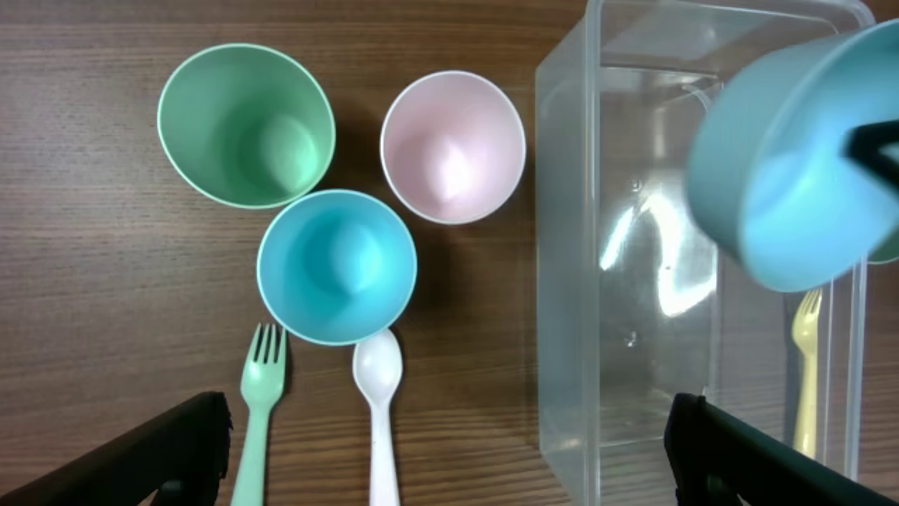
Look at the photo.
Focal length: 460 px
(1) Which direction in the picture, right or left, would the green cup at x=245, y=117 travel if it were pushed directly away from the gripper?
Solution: left
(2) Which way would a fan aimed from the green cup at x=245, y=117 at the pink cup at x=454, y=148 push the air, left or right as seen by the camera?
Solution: right
